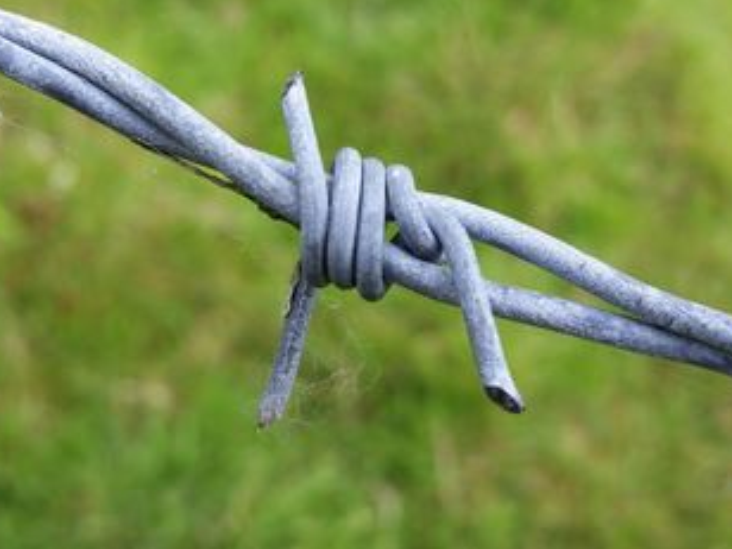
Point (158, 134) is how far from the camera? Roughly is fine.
That's 18 centimeters.
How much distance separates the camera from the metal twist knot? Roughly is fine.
Close to 18 centimeters.
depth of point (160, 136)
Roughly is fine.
Point (160, 136) sits about 18 centimeters away.
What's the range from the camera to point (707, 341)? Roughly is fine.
Around 18 centimeters.
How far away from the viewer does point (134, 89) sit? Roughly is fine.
It's about 18 centimeters away.
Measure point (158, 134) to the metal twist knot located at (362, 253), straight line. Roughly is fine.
Looks like 2 centimeters.
